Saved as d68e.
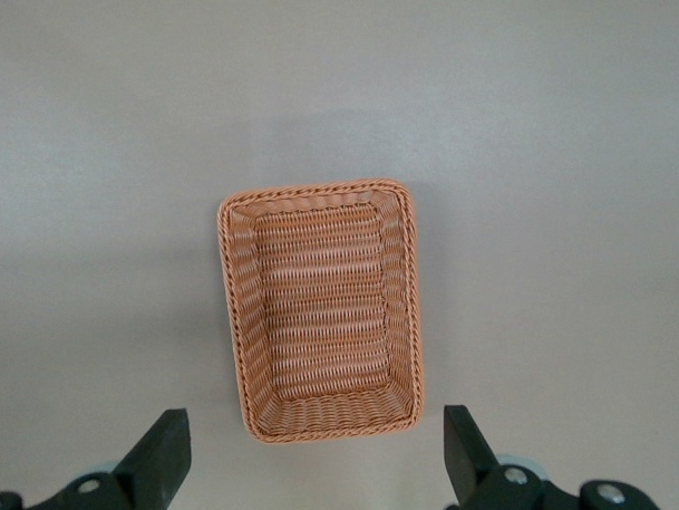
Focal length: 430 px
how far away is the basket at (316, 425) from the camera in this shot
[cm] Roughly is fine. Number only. 60
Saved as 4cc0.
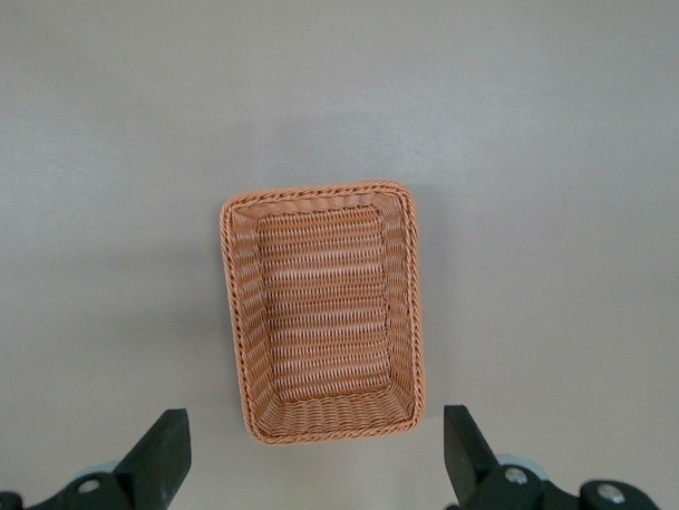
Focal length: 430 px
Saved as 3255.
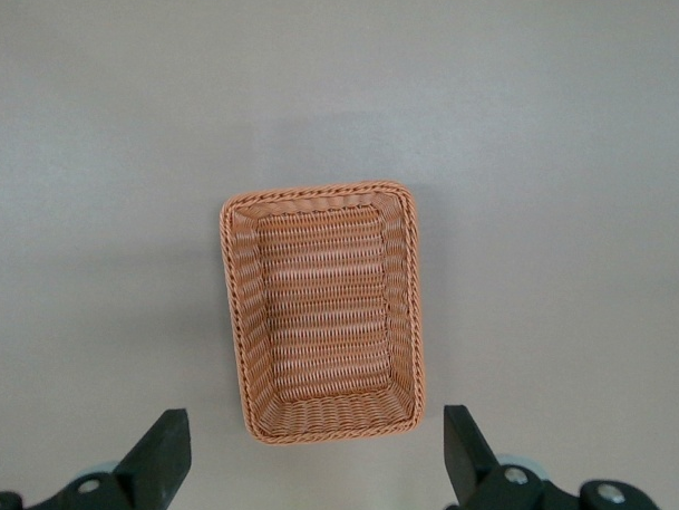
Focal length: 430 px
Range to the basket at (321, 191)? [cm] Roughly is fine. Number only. 53
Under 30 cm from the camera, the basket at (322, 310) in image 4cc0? No
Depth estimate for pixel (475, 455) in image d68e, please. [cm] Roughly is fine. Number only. 11
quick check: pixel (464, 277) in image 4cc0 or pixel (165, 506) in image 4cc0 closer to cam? pixel (165, 506) in image 4cc0
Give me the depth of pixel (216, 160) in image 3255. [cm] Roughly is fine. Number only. 58
